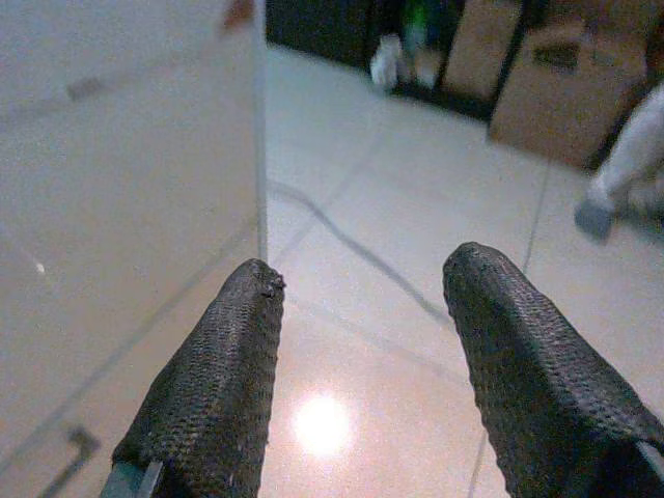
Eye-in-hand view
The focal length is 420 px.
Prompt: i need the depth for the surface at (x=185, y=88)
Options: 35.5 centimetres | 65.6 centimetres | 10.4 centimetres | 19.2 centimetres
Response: 35.5 centimetres

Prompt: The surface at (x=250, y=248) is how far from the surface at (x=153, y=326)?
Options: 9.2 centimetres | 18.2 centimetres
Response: 18.2 centimetres

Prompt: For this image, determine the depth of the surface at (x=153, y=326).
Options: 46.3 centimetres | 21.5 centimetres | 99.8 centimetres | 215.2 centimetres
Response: 46.3 centimetres

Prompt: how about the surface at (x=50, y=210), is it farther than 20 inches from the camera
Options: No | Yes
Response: No

